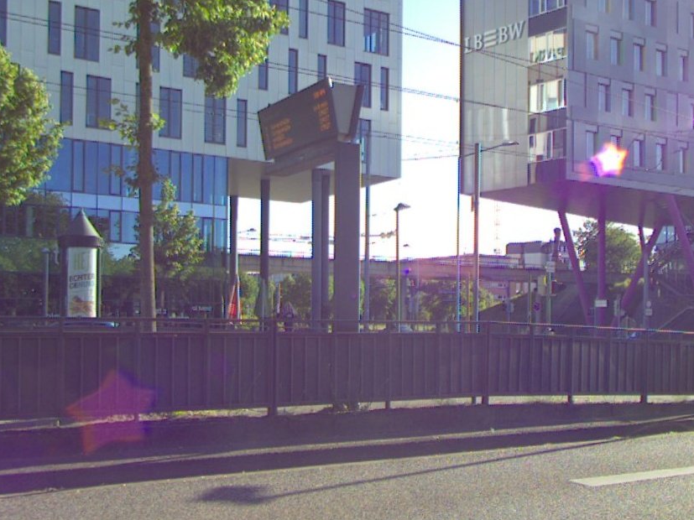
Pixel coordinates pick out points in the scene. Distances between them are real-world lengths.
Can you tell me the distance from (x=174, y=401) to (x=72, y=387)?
95 cm

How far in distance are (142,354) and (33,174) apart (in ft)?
39.5

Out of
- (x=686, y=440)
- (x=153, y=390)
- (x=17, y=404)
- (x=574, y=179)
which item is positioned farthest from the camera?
(x=574, y=179)

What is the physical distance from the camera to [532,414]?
998 cm

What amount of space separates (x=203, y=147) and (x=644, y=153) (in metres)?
38.2

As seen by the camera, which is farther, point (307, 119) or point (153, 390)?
point (307, 119)

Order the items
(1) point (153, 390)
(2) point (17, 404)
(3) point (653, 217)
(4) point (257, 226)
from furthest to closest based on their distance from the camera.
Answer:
1. (3) point (653, 217)
2. (4) point (257, 226)
3. (1) point (153, 390)
4. (2) point (17, 404)

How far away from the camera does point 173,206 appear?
3520 centimetres

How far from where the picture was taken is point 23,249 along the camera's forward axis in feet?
138

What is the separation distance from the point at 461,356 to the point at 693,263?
6767cm

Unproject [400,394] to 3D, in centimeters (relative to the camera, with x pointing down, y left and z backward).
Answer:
(152, -62, -964)

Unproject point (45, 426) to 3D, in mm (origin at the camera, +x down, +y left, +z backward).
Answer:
(1380, 2602, -6976)

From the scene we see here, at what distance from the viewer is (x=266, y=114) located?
10.3 meters

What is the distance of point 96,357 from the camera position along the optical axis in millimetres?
7377

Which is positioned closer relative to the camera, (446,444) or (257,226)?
(446,444)

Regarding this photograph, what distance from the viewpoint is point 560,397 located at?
1045cm

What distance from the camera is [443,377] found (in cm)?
955

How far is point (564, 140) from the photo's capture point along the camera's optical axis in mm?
63369

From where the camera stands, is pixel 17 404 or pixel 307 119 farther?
pixel 307 119

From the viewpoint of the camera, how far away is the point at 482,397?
32.1ft

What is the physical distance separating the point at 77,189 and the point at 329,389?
3809 centimetres

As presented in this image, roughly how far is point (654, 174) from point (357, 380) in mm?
65222

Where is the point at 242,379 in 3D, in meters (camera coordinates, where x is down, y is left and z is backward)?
(1.15, 1.05, -8.17)
